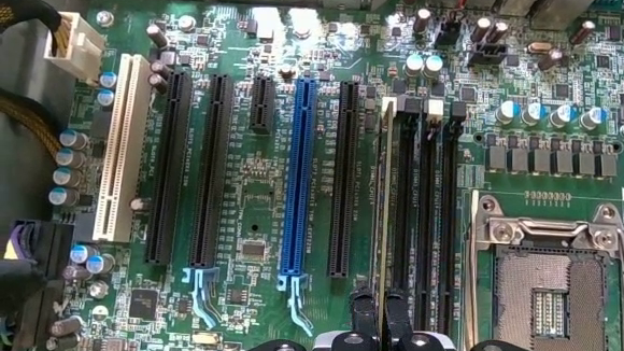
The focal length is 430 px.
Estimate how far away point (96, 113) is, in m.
0.201
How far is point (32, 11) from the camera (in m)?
0.155
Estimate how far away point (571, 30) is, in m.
0.212
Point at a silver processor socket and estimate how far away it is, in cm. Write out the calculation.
Pixel: (549, 292)
Edges: (493, 310), (603, 314)
Size in pixels = sqrt((603 - 493)^2 + (314 - 310)^2) = 110 px
Actual size: about 5.0 cm
Distance = focal length * actual size / size in pixels = 430 * 5.0 / 110 = 19.5 cm
